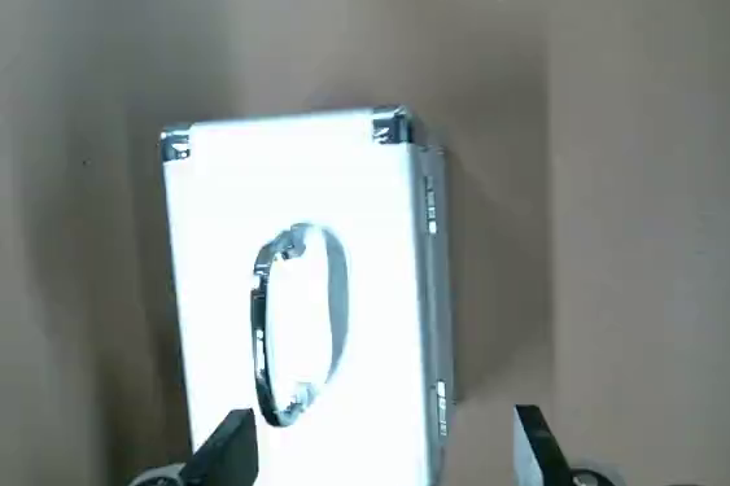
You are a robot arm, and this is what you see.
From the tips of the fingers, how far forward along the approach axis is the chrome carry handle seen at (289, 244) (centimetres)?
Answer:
13.6
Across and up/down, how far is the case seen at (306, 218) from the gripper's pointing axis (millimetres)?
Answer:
left: 56, then up: 51
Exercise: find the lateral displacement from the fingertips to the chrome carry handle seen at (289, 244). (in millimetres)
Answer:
left: 64
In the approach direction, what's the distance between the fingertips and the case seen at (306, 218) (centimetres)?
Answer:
14.4
